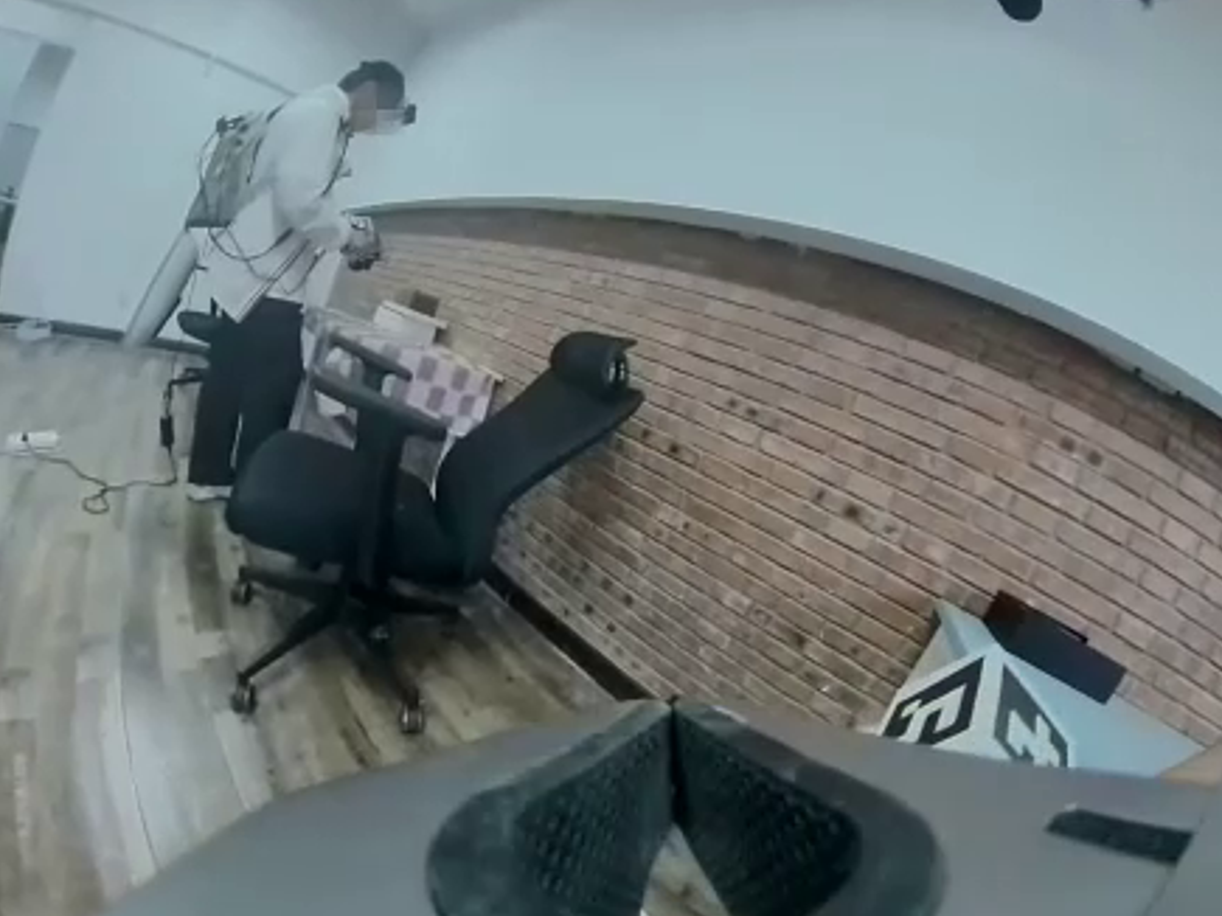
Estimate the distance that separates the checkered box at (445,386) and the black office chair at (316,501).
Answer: 78.7 centimeters
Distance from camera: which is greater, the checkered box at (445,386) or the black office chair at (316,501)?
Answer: the checkered box
